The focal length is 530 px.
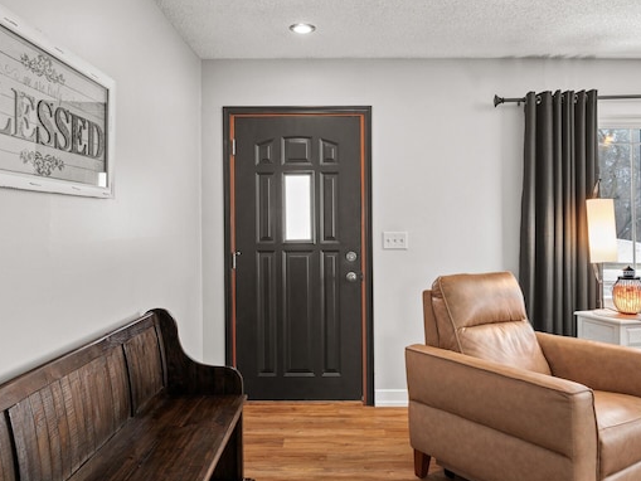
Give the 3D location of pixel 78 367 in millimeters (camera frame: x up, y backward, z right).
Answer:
(-420, -1791, -801)

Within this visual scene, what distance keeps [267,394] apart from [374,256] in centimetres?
123

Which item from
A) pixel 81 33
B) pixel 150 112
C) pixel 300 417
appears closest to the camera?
pixel 81 33

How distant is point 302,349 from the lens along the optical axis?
12.2 ft

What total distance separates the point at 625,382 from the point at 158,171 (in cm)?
253

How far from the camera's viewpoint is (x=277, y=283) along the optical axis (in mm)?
3709

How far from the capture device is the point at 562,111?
3509 millimetres

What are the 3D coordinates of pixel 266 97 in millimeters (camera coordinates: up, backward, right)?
(1005, -3706, -378)

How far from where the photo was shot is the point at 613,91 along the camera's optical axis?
364 centimetres

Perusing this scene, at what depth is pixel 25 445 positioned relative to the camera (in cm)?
145

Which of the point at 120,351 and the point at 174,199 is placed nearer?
the point at 120,351

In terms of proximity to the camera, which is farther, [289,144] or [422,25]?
[289,144]

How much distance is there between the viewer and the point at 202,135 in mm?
3726

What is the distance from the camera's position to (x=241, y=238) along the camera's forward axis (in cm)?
373

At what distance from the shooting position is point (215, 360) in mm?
3740

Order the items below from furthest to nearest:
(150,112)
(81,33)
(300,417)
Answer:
(300,417) > (150,112) > (81,33)

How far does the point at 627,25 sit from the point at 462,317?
81.0 inches

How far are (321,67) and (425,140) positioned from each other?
0.89 metres

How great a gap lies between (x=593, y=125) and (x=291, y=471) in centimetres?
291

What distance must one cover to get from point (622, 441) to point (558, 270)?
1.64 m

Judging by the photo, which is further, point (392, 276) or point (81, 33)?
point (392, 276)

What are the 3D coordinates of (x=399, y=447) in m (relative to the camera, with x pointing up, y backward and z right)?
(-1.16, -2.95, 0.45)

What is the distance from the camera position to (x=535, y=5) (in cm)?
277
